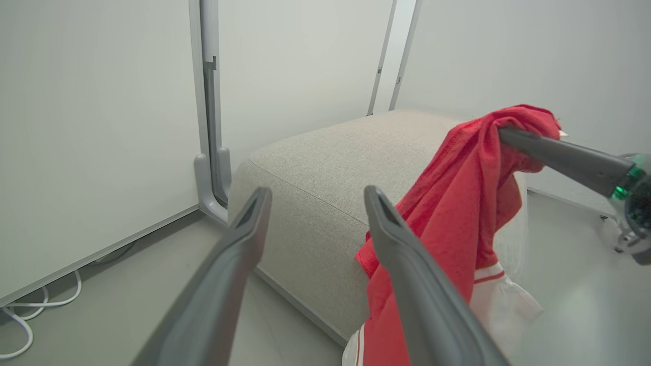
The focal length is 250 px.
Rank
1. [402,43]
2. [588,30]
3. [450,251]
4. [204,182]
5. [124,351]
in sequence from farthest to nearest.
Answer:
1. [402,43]
2. [588,30]
3. [204,182]
4. [124,351]
5. [450,251]

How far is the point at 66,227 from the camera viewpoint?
1.598ft

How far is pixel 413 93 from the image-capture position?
4.505 feet

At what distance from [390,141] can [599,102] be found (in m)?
0.984

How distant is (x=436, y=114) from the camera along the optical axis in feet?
3.417

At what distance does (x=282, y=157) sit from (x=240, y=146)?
0.380m

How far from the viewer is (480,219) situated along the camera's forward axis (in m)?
0.191

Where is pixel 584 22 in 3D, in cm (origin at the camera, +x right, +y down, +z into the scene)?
(97.4, -57.7, 86.8)

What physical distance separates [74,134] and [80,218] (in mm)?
184

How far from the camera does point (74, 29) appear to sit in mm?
399

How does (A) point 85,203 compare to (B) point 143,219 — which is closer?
(A) point 85,203

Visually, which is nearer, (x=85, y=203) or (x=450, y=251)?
(x=450, y=251)

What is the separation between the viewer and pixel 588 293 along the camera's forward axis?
69.7 centimetres

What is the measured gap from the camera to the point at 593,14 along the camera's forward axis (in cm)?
84.4

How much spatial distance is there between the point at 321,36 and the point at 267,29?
272mm

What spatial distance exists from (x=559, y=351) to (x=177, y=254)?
0.977 meters

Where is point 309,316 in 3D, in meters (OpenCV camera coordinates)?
(-0.034, 0.293, 0.508)

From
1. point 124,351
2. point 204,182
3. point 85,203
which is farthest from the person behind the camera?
point 204,182

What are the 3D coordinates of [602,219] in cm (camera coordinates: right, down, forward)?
(132.1, 21.1, 111.6)

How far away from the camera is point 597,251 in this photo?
891mm

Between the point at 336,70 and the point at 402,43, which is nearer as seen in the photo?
the point at 336,70

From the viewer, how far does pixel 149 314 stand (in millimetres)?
528

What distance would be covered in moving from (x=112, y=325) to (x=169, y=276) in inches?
5.73
